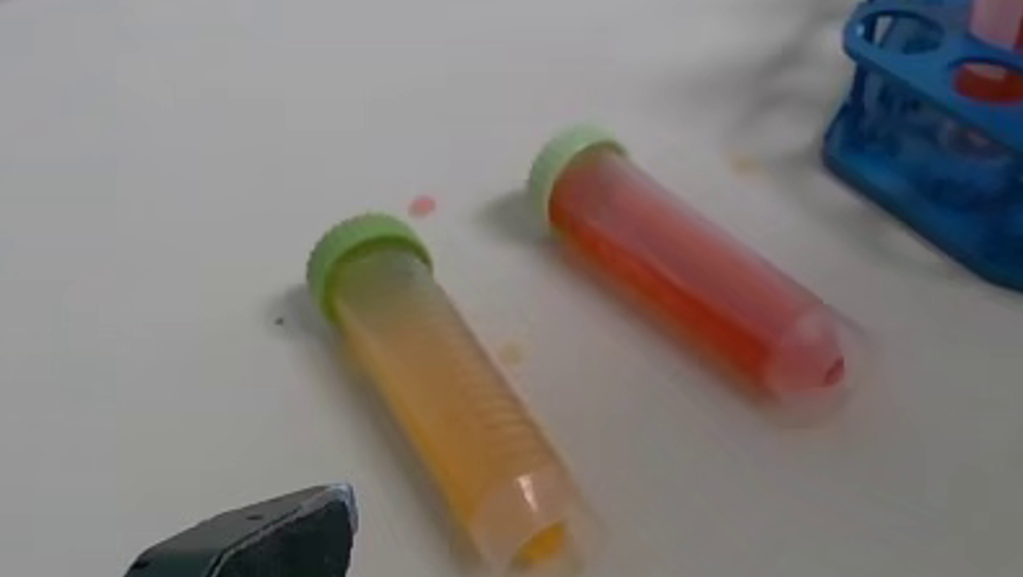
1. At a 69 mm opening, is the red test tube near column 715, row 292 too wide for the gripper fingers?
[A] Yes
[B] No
B
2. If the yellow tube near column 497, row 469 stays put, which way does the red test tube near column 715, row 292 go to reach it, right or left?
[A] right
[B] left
B
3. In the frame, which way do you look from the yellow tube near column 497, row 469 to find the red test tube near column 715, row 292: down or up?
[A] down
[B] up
B
